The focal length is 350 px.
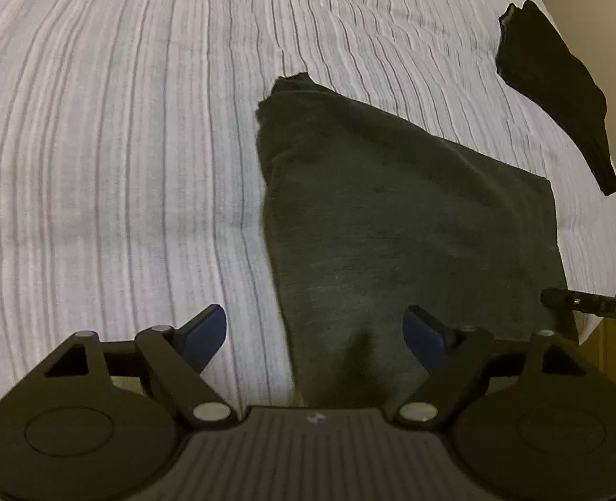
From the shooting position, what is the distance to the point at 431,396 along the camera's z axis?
0.223 feet

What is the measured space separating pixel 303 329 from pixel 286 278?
32 millimetres

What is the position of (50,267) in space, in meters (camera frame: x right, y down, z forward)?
(-0.148, 0.012, 0.162)

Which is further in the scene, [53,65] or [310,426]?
[53,65]

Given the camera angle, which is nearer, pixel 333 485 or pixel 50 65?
pixel 333 485

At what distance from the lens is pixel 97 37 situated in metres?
0.19

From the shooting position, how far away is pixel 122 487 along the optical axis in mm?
43

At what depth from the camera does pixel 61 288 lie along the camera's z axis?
0.16 metres

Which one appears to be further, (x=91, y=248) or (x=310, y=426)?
(x=91, y=248)

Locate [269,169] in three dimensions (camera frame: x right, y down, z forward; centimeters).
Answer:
(-2.5, -5.2, 22.1)

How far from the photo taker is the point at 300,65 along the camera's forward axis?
0.25m

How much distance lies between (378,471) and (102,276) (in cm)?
18.0

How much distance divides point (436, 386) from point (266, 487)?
0.04 meters

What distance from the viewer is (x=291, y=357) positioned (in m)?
0.21

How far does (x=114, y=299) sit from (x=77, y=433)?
14.1 cm

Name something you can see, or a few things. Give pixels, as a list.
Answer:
- folded dark grey garment (397, 217)
- striped white bed (109, 136)

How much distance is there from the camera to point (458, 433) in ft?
0.18

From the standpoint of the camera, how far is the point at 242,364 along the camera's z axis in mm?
197
